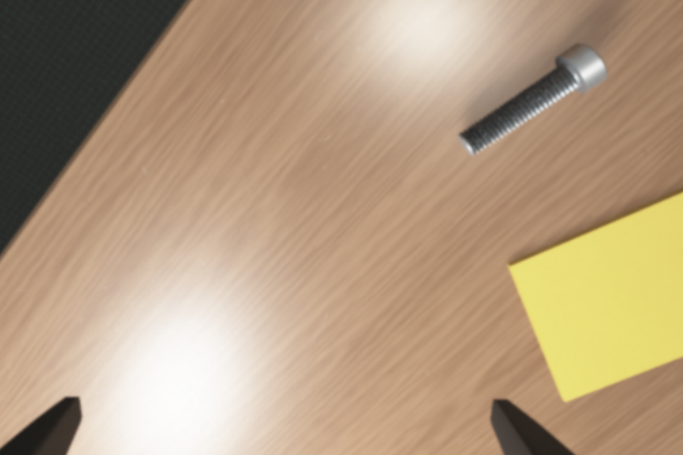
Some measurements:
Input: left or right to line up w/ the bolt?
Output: right
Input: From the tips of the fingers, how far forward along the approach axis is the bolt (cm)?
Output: 11
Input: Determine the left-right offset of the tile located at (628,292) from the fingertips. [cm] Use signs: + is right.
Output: +17
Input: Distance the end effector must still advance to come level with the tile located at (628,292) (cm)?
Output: 13
